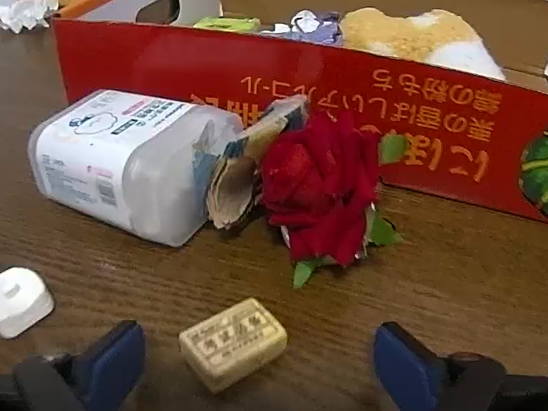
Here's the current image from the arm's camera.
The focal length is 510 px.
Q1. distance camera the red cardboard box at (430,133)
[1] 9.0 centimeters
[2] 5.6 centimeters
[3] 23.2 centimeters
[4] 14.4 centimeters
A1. [3]

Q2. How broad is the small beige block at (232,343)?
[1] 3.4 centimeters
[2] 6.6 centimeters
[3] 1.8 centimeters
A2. [1]

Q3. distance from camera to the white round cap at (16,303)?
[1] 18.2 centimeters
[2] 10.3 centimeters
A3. [1]

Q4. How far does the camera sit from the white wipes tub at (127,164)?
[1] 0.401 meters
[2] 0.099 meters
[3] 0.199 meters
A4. [3]

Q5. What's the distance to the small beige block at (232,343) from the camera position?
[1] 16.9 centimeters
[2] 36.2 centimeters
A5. [1]

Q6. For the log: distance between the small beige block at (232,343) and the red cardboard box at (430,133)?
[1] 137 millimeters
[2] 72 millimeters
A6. [1]

